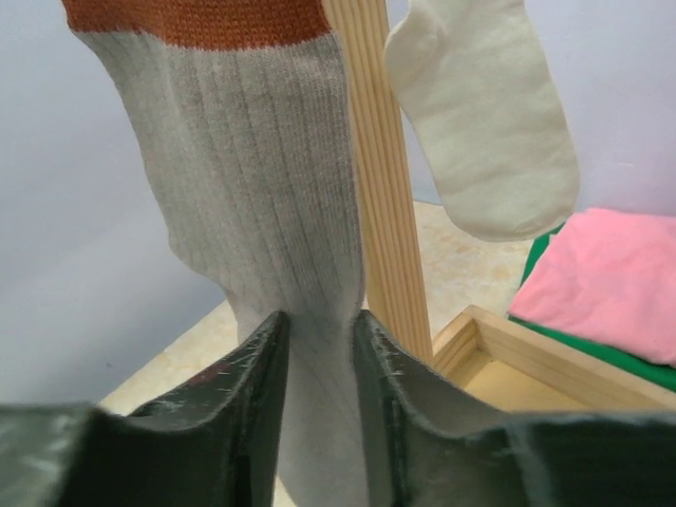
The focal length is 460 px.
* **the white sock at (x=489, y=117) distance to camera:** 27 centimetres
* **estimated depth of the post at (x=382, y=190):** 30 centimetres
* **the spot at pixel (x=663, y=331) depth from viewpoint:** 40 centimetres
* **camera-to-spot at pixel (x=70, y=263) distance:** 56 centimetres
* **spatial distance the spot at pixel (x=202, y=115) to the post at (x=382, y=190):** 19 centimetres
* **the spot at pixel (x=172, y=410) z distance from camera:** 7 centimetres
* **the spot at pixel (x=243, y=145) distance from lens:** 12 centimetres
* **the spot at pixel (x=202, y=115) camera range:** 12 centimetres
